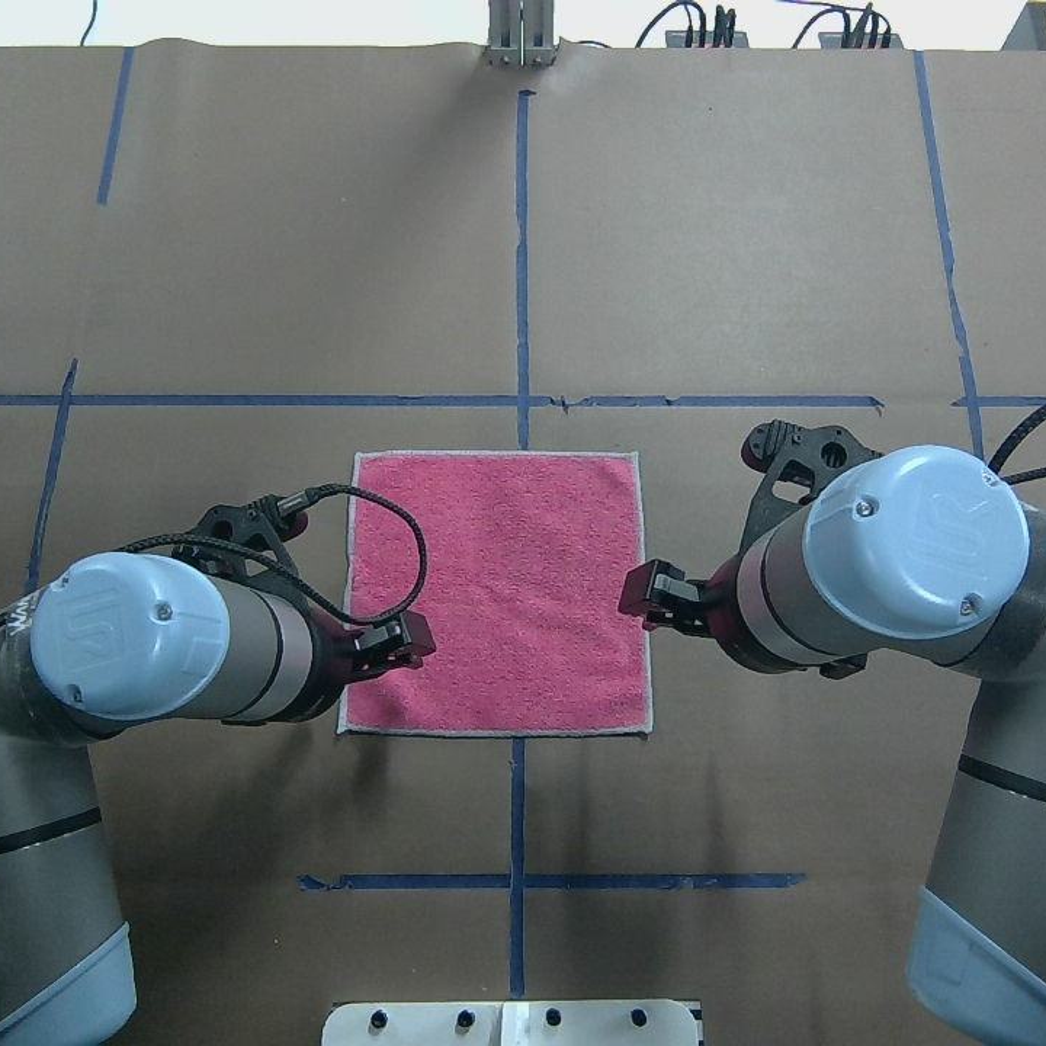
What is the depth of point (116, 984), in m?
0.51
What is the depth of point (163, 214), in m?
0.96
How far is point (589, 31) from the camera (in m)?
1.19
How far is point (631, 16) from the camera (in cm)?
120.0
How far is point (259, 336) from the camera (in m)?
0.92
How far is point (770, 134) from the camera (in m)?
1.00
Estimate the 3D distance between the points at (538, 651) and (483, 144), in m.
0.51
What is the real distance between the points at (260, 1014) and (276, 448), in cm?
44.7
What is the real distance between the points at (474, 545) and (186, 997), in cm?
39.5
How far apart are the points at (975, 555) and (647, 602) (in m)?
0.25
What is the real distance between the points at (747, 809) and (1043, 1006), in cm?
37.4
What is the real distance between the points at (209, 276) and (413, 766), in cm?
48.8
